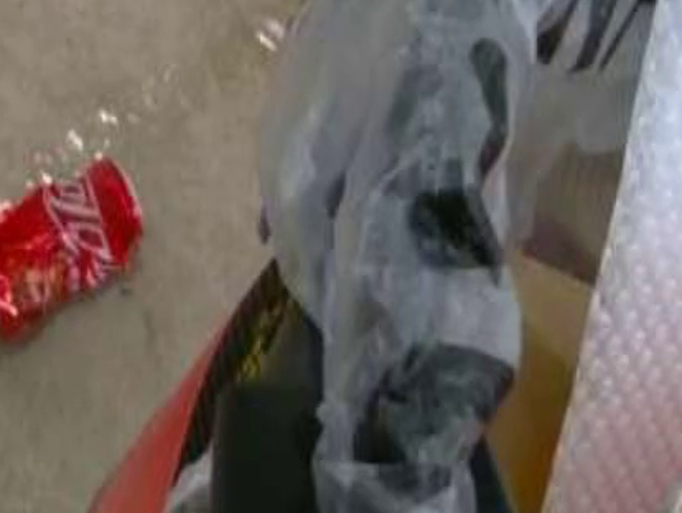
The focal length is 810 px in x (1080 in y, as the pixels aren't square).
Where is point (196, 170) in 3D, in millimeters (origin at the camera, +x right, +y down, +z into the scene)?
(-117, -52, 652)

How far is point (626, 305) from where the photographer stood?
0.126 metres

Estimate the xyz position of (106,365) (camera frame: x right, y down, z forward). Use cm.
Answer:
(-16.2, 5.6, 54.3)

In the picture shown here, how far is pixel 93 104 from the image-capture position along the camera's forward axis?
0.636m

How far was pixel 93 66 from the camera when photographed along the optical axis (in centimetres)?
65.3

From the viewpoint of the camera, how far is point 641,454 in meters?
0.135

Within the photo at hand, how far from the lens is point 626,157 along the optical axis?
0.401ft

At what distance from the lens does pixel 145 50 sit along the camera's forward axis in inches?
27.00

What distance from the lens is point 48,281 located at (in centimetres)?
52.3

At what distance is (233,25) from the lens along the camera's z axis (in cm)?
74.4

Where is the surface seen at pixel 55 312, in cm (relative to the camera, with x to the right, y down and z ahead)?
(-19.8, 2.8, 54.3)

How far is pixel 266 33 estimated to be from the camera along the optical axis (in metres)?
0.757
